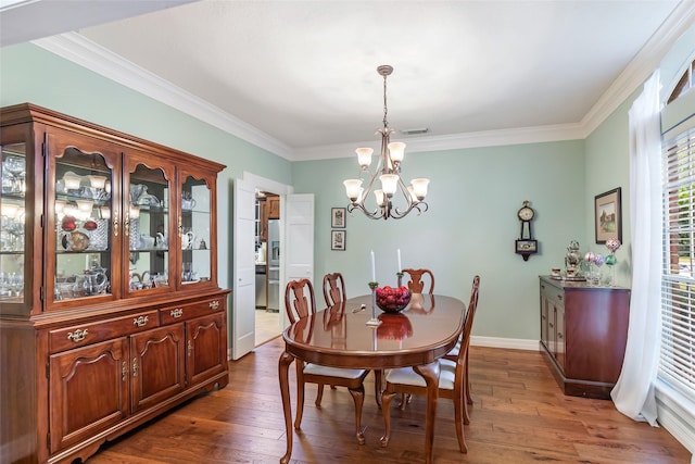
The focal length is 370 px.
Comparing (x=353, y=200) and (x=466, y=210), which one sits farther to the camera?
(x=466, y=210)

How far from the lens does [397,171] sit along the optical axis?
3037mm

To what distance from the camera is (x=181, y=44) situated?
8.46 ft

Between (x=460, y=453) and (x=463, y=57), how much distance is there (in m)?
2.68

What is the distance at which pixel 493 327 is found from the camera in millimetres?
4648

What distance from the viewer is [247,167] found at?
4484 millimetres

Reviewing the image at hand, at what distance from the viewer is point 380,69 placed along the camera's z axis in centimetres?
289

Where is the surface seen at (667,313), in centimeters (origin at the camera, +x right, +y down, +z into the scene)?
(234, 59, 273)

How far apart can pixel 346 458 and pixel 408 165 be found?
362 centimetres

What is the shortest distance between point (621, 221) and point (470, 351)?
212 cm

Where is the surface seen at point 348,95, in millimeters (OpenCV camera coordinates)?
(5, -1272, 3473)

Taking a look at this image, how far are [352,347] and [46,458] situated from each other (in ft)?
5.66

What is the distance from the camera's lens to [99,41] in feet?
8.37

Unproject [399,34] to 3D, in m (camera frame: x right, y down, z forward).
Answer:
(0.34, -1.30, 2.45)

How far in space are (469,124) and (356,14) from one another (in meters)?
2.49

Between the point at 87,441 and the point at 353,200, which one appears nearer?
the point at 87,441

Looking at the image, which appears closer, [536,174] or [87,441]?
[87,441]

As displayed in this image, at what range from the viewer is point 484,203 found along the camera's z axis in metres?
4.69

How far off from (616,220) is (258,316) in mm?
5359

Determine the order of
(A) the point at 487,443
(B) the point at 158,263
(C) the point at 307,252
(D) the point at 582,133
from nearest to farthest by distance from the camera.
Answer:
(A) the point at 487,443 → (B) the point at 158,263 → (D) the point at 582,133 → (C) the point at 307,252

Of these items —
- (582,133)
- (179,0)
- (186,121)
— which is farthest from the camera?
(582,133)

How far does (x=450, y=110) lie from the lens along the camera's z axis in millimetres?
3873

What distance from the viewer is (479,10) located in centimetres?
220
